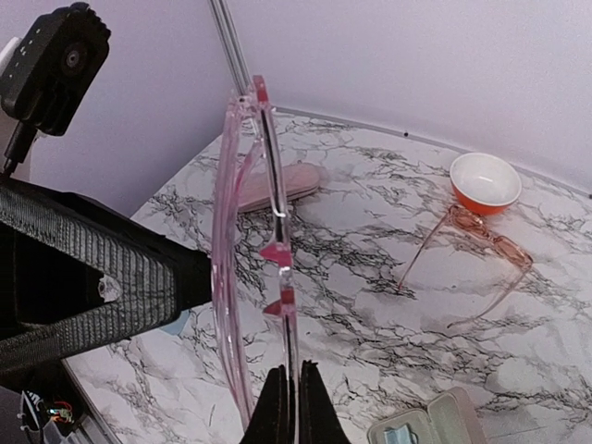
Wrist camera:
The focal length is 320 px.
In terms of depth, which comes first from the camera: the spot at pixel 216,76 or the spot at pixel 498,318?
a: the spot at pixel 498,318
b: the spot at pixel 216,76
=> a
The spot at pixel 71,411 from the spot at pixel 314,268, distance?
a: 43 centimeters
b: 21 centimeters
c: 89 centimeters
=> a
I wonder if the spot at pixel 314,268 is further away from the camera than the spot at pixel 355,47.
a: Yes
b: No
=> b
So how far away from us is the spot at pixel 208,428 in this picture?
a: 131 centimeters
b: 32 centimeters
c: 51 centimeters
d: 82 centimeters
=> b
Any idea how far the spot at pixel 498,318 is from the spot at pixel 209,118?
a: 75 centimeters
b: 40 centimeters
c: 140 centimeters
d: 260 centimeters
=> a
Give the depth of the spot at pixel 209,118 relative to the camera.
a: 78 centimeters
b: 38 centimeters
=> a
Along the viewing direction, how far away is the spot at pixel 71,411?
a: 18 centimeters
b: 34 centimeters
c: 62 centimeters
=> b
